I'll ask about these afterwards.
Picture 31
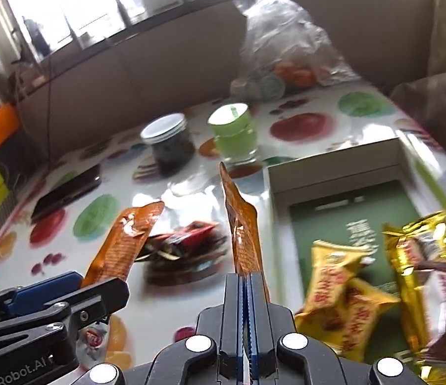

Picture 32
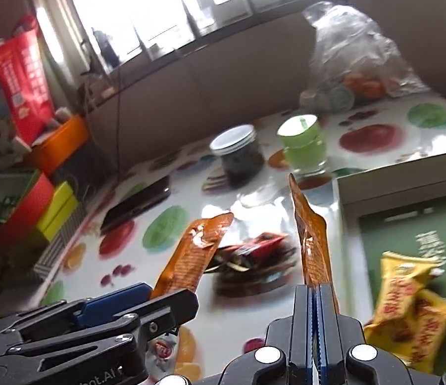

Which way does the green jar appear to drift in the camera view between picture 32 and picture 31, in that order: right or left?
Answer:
Left
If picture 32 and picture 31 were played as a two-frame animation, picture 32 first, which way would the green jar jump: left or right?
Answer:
Left
